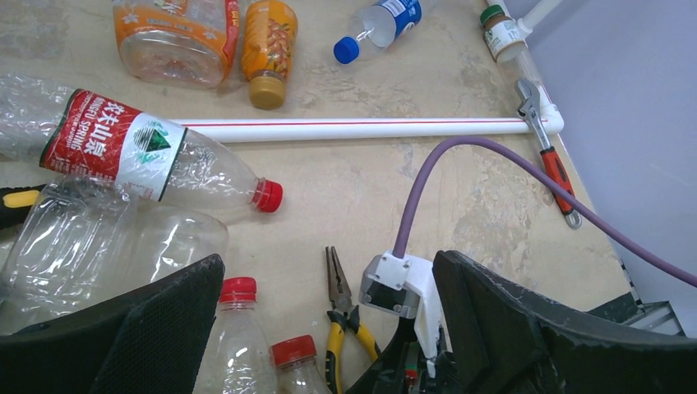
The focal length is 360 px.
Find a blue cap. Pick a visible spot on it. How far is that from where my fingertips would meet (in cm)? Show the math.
Where the fingertips would meet: pixel (335, 257), depth: about 14.8 cm
Blue cap: pixel (347, 49), depth: about 45.2 cm
Ahead = object depth - fingertip depth = 45.2 - 14.8 = 30.4 cm
Right of the fingertips: about 0.0 cm
Down from the fingertips: about -21.5 cm
Total distance = sqrt(ahead^2 + right^2 + down^2) = sqrt(30.4^2 + 0.0^2 + (-21.5)^2) = 37.2 cm
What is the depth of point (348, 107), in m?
0.469
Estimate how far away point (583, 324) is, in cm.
7.4
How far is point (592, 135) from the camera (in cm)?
64.7
